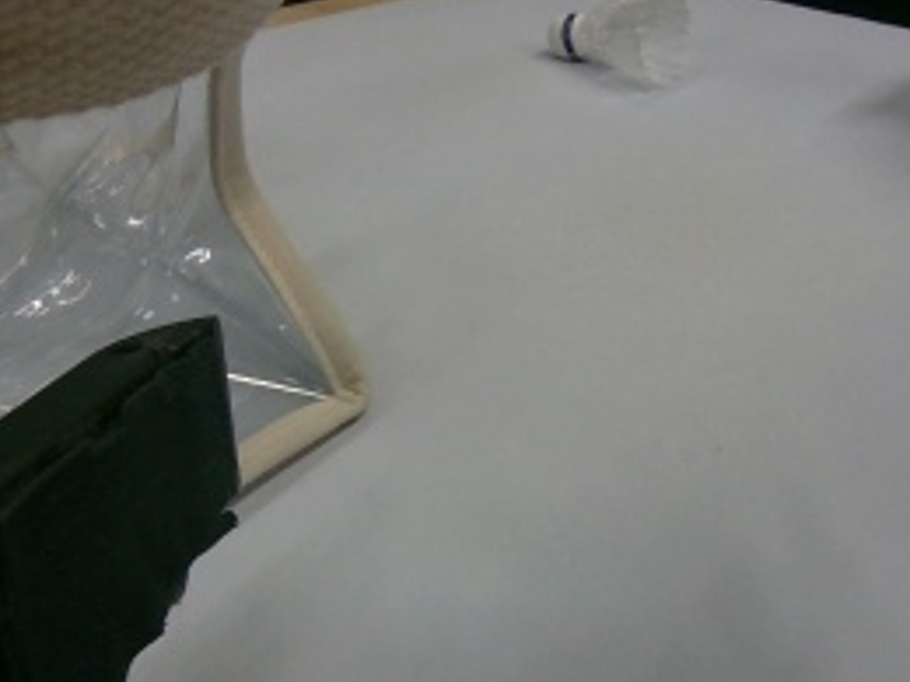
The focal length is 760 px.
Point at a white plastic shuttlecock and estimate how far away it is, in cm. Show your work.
Location: (631, 33)
Edges: (551, 27), (687, 27)
Size in pixels = 687 - 551 = 136 px
True size ~ 8.2 cm
Distance = focal length * true size / size in pixels = 760 * 8.2 / 136 = 45.8 cm
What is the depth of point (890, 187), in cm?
34.6
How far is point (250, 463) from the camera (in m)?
0.185
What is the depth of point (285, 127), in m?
0.361
